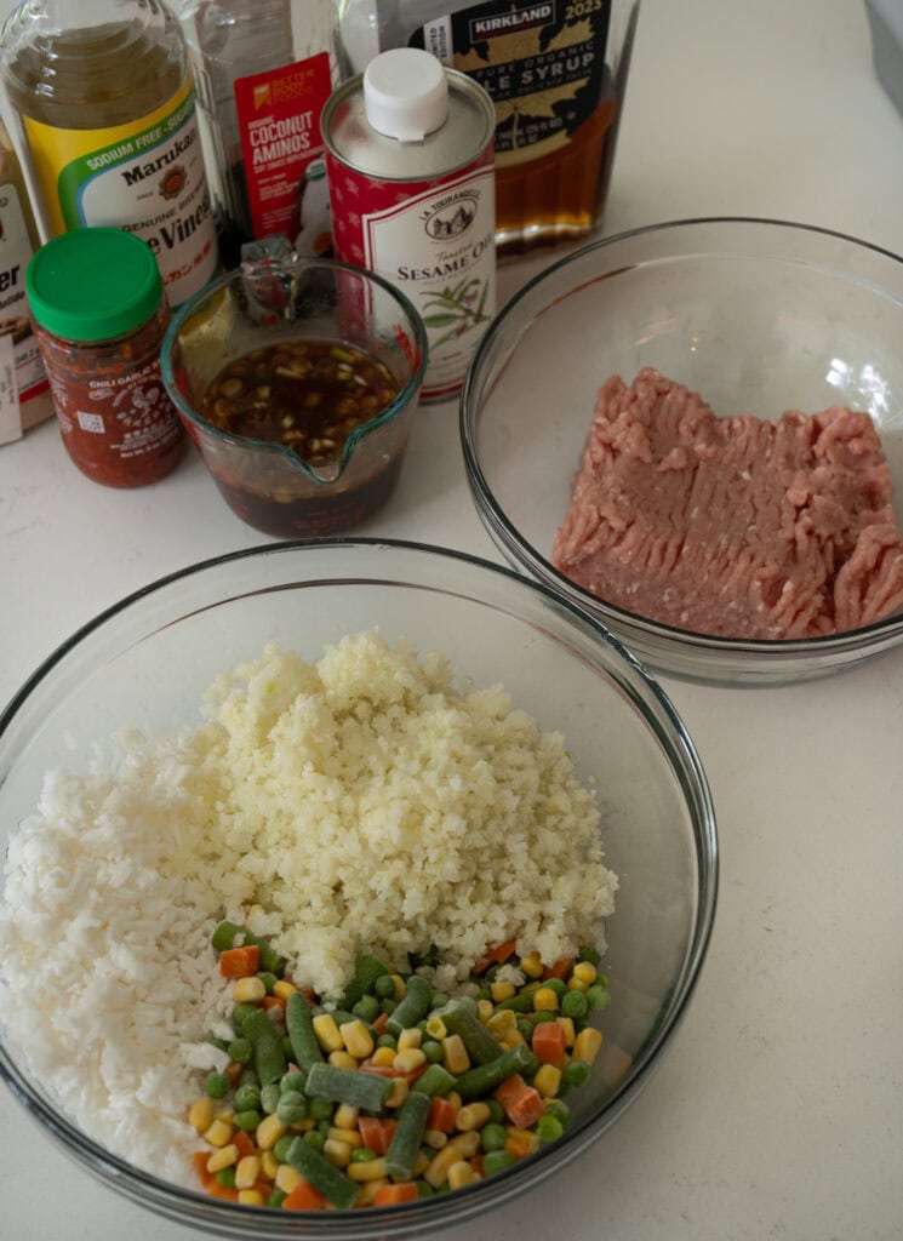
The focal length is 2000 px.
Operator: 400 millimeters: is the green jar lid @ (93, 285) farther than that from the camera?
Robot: Yes
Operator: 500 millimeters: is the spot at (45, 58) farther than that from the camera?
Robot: Yes
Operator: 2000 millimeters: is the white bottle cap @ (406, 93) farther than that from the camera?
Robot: No
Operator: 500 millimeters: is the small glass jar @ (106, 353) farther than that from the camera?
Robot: Yes
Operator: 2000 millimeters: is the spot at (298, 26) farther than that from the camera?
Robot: No
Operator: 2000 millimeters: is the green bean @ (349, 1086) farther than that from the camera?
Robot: No
